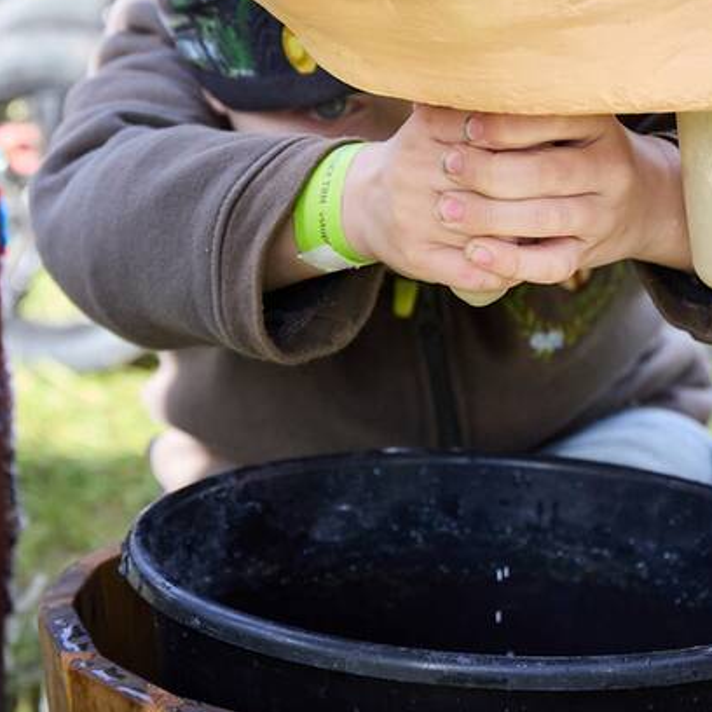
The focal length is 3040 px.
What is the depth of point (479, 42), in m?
1.110
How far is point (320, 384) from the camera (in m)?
1.682
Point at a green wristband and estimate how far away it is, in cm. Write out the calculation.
Pixel: (325, 215)
Opposite edges: (323, 271), (332, 149)
Span in the image = √((332 − 323)² + (271 − 149)²) = 122 px
Physical span ≈ 5.6 cm
Depth = focal length × physical span / span in the image = 3040 × 5.6 / 122 = 139.5 cm
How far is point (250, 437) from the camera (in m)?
1.702
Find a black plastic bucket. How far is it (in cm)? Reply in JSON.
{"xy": [489, 604], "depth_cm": 144.9}
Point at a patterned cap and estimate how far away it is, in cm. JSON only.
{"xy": [232, 35], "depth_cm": 156.4}
